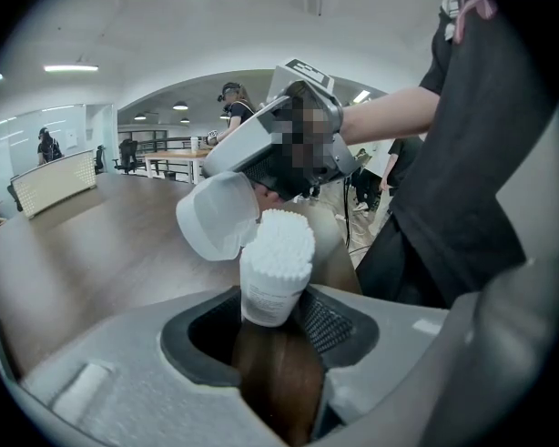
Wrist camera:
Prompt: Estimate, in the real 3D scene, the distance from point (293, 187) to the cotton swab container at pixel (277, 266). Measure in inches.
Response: ~4.0 inches

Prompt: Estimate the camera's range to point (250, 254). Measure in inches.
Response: ~3.3 inches

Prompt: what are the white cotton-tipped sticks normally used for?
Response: They're normally used for small cleaning jobs or applying makeup and ointment.

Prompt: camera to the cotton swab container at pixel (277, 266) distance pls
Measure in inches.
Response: ~3.2 inches

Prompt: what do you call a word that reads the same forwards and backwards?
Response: a palindrome

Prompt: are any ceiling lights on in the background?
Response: Yes, several ceiling lights are lit.

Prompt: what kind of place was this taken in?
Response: a large indoor room with tables

